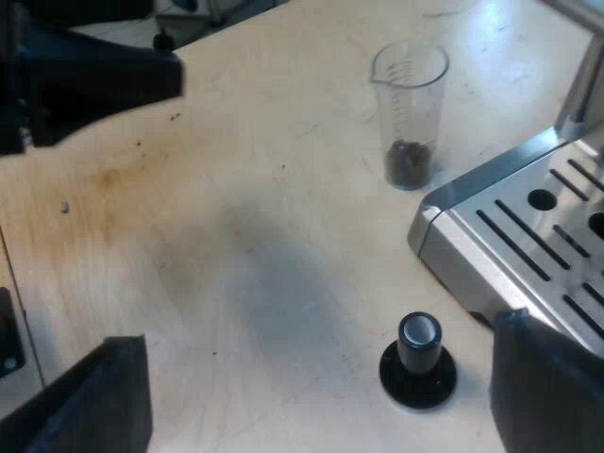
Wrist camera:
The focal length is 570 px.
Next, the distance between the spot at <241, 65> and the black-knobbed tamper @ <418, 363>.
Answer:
Best guess: 39.1 cm.
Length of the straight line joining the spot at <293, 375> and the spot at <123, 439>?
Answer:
Around 31.2 cm, point to point.
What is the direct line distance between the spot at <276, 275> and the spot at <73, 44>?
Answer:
My estimate is 23.9 cm.
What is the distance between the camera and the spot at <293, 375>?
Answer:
About 39.9 cm from the camera.
